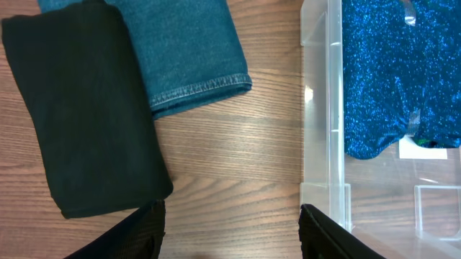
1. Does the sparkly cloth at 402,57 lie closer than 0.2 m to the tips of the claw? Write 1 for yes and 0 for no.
0
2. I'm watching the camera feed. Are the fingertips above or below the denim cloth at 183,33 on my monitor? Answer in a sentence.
In the 2D image, the fingertips are below the denim cloth at 183,33.
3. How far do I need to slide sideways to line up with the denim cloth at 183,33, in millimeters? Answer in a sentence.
The off-center distance of the denim cloth at 183,33 from the gripper centerline is 59 mm to the left.
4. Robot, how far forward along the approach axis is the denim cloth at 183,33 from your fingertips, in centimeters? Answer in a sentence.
The gripper's remaining advance to be level with the denim cloth at 183,33 is 23.6 cm.
